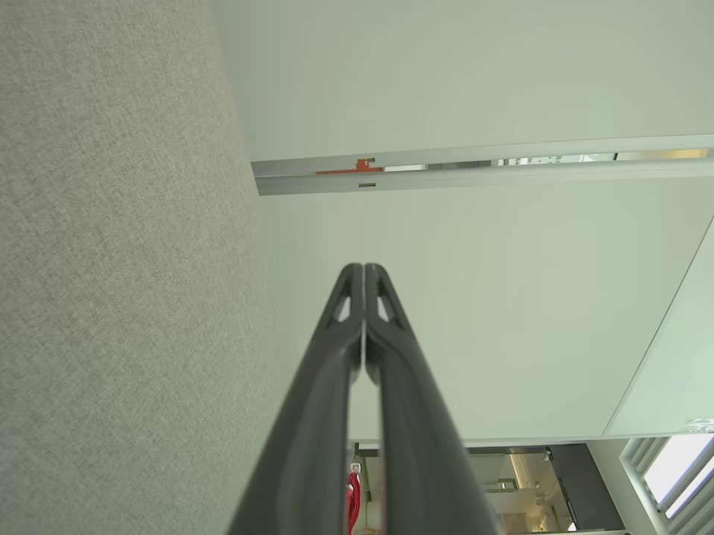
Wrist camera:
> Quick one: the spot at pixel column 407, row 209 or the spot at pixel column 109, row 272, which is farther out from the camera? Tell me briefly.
The spot at pixel column 407, row 209, by depth.
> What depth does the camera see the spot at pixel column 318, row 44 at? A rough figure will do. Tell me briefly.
Depth: 24 inches.
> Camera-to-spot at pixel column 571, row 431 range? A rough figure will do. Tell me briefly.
About 47 inches.
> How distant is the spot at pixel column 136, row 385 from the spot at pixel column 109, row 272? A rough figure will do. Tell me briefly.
Roughly 3 inches in a straight line.
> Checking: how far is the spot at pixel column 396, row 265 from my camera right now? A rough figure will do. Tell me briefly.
Roughly 33 inches from the viewpoint.
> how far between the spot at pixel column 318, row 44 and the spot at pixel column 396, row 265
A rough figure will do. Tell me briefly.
Looks like 19 inches.
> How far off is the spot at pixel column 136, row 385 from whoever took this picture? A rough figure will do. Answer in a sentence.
The depth is 8 inches.
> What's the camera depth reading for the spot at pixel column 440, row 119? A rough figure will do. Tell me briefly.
26 inches or so.
